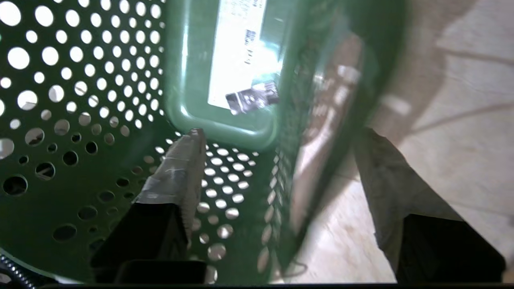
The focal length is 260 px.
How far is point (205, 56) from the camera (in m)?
0.423
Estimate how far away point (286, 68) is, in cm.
41.1
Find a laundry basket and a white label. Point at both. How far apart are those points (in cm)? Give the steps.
Laundry basket: at (72, 79), depth ≈ 23.2 cm
White label: at (239, 12), depth ≈ 38.9 cm
Gap across the image ≈ 19.5 cm
Depth gap = 38.9 - 23.2 = 15.7 cm
Total distance = √(gap across the image² + depth gap²) = √(19.5² + 15.7²) = 25.0 cm
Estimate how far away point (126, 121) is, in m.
0.309
